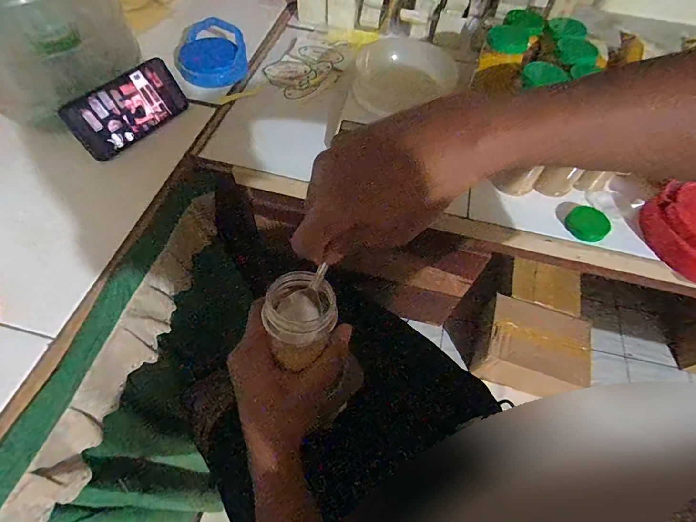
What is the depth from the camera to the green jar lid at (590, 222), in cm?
51.4
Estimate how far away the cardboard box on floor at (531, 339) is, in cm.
110.6
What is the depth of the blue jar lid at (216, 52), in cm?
62.3
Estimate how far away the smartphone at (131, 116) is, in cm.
53.1
